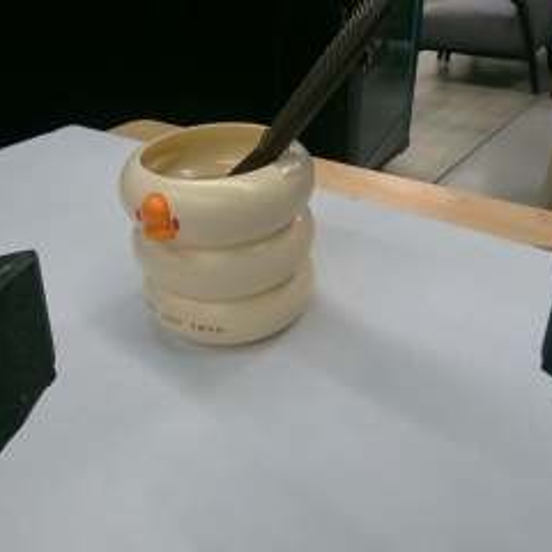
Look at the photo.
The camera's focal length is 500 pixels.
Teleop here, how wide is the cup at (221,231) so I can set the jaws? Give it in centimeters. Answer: 9.8cm
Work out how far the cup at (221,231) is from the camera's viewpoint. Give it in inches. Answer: 9.2in
